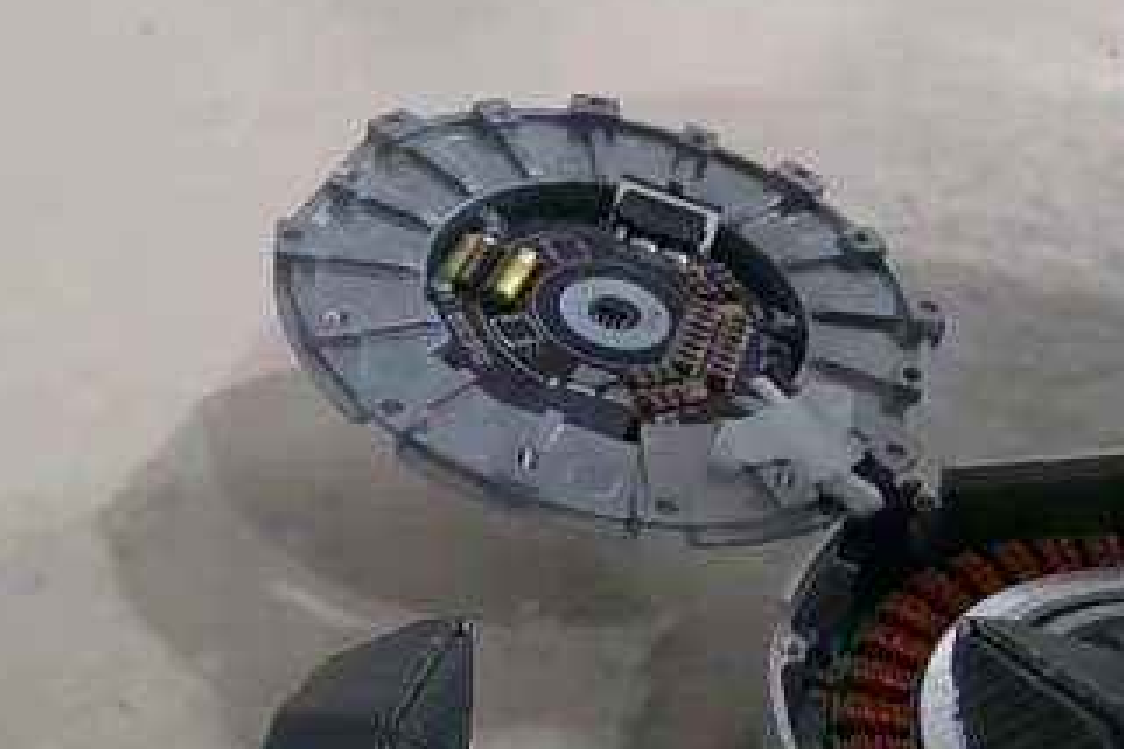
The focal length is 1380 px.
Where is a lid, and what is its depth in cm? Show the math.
Location: (614, 327)
Edge pixels: (294, 214), (915, 421)
Span in pixels = sqrt((915 - 294)^2 + (421 - 214)^2) = 655 px
Real span: about 8.2 cm
Depth = focal length * real span / span in pixels = 1380 * 8.2 / 655 = 17.3 cm
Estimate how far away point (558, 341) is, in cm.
17.3
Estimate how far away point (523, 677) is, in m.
0.181
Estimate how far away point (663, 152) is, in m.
0.201
